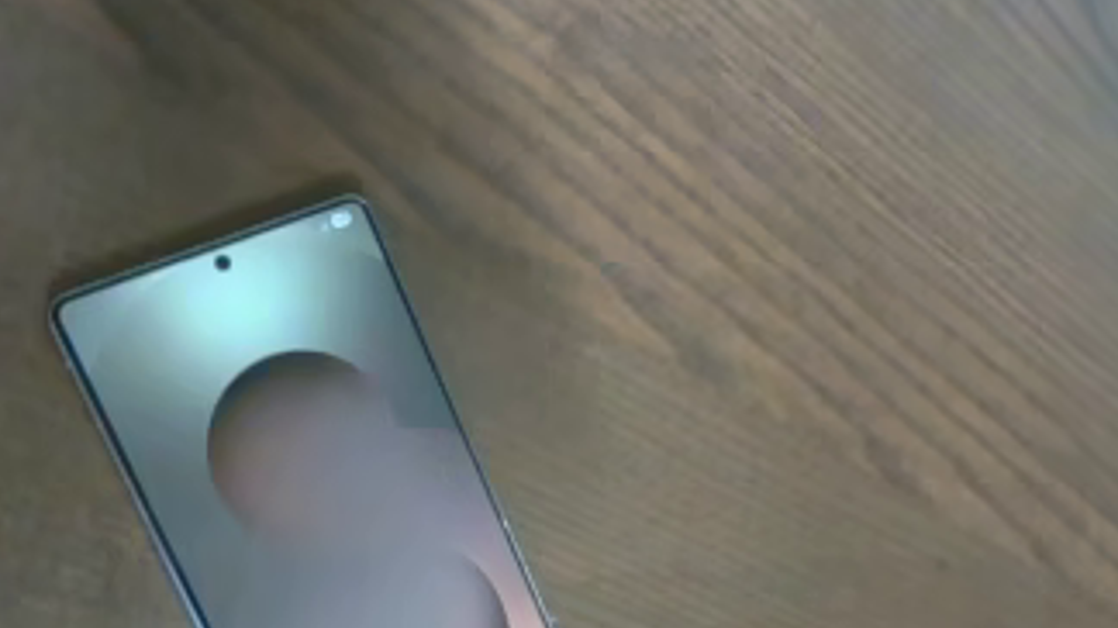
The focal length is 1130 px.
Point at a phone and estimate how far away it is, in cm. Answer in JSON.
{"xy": [243, 350], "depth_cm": 25.4}
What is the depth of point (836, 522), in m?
0.364
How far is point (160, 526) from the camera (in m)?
0.245
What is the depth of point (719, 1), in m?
0.354
